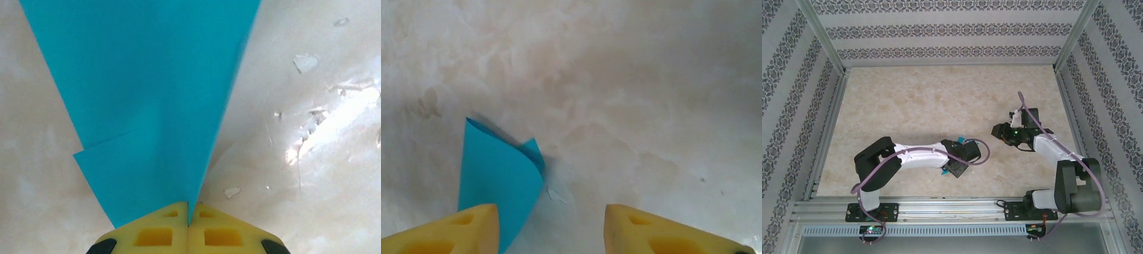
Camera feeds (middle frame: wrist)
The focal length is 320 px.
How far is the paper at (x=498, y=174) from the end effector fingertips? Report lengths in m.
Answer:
approx. 0.132 metres
